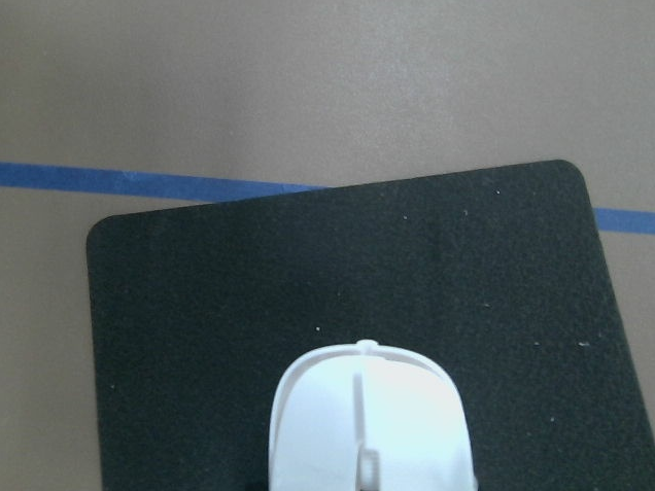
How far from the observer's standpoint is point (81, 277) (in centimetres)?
18.2

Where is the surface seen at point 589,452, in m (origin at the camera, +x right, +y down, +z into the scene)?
(0.102, 0.081, 0.185)

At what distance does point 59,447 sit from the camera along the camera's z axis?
0.169m

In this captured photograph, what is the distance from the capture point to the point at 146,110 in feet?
0.646

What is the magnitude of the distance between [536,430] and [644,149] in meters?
0.133

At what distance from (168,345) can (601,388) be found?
0.562 ft

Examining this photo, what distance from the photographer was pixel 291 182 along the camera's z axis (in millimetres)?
196

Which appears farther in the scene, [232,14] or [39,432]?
[232,14]

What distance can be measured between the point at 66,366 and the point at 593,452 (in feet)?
0.667

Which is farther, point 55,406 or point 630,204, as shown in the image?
point 630,204

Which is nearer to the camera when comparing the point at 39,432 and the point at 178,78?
the point at 39,432

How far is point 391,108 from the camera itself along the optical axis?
8.14 inches

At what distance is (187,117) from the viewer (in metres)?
0.198

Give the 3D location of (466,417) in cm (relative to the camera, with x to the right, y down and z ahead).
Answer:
(5.3, 6.6, 18.4)

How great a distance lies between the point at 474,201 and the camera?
201 mm

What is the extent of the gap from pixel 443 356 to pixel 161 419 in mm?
109

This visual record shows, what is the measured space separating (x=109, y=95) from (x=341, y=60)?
0.323 feet

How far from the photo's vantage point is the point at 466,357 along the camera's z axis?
0.618 ft

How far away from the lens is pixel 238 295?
0.185 m

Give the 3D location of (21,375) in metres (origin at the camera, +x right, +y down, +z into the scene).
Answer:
(-0.111, 0.047, 0.173)
